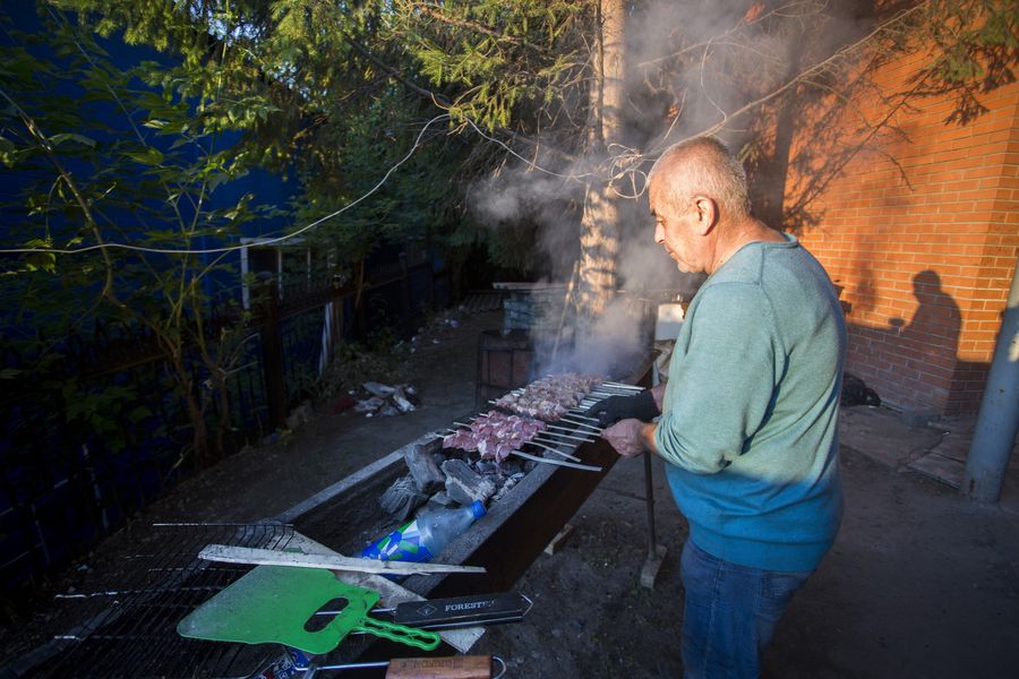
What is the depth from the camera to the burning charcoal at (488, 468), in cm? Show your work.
Opposite edges: (474, 467), (501, 467)
Actual span across the line of sight ≈ 14.1 cm
Span in pixels = 501 - 474 = 27 px
Focal length ≈ 480 px
Depth = focal length · actual span / span in pixels = 480 · 14.1 / 27 = 250.7 cm
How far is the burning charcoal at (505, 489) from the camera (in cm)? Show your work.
Opposite edges: (521, 471), (490, 502)
Actual span across the line of sight ≈ 21.3 cm
Span in pixels = √((521 - 490)² + (502 - 471)²) = 44 px
Depth = focal length · actual span / span in pixels = 480 · 21.3 / 44 = 232.4 cm
